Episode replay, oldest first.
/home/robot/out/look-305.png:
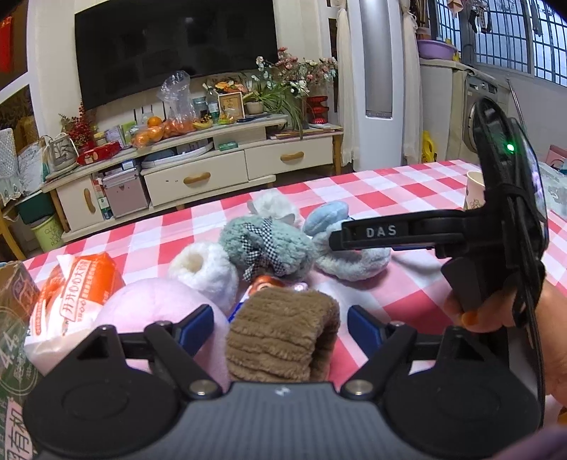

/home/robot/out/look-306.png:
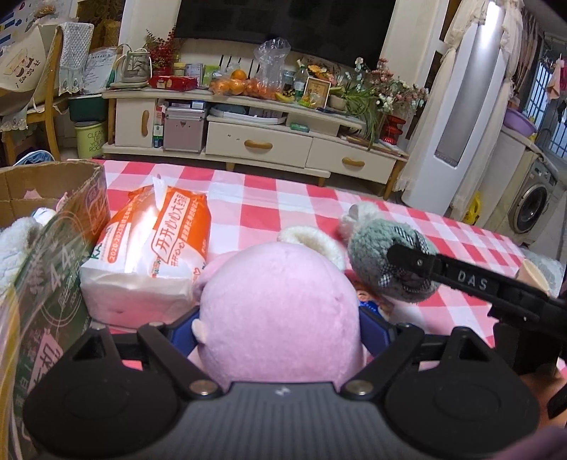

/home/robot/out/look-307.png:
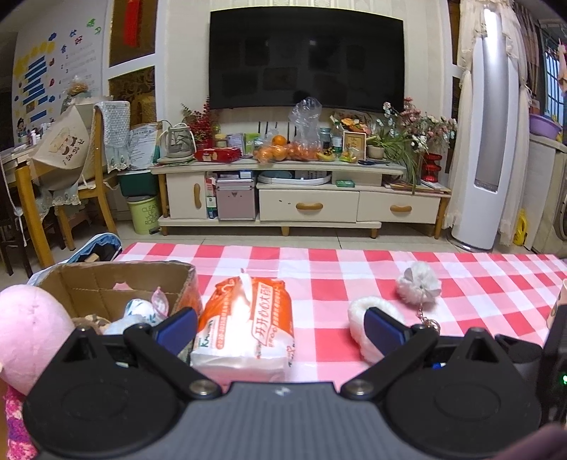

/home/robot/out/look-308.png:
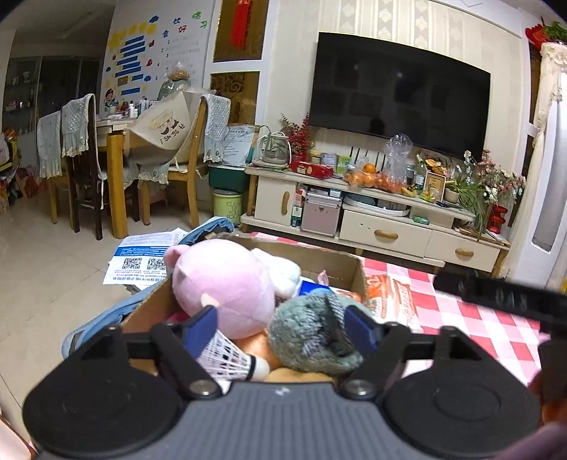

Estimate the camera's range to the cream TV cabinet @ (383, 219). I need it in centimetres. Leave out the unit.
133
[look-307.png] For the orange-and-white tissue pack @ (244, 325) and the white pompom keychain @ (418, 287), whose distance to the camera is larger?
white pompom keychain
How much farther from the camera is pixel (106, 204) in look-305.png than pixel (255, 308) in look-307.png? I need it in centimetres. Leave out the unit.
87
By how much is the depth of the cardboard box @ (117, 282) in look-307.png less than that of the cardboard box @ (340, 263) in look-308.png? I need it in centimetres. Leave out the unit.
9
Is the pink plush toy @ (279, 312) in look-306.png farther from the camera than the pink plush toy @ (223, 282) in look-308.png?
nope
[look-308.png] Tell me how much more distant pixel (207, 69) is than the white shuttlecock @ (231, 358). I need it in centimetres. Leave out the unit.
133
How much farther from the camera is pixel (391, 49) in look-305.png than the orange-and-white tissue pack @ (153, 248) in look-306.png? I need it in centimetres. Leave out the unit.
85
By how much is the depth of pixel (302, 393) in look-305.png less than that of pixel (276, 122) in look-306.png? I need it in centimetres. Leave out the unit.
112
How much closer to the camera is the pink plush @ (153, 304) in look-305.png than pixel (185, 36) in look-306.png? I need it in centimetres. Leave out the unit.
85
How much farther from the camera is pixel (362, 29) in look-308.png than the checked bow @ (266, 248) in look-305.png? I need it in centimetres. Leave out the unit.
96
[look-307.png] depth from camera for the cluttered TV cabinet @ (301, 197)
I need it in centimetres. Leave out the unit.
130
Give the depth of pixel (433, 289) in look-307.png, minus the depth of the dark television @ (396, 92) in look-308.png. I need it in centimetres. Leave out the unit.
-95
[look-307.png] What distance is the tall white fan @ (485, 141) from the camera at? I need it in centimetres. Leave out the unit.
103
